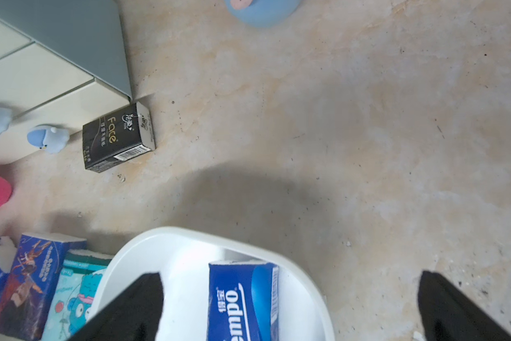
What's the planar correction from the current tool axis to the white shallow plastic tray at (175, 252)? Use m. Left by 0.085 metres, down by 0.094 metres.
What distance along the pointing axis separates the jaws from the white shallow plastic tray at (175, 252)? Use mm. 97 millimetres.
